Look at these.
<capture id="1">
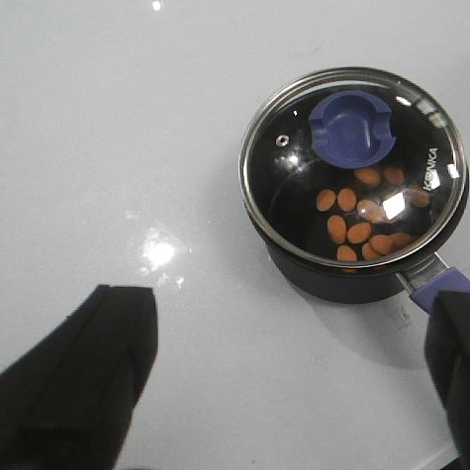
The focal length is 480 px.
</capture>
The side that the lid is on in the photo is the right.
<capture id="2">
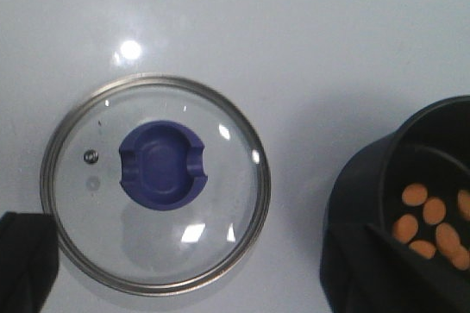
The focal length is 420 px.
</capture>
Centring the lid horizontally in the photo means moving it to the right.
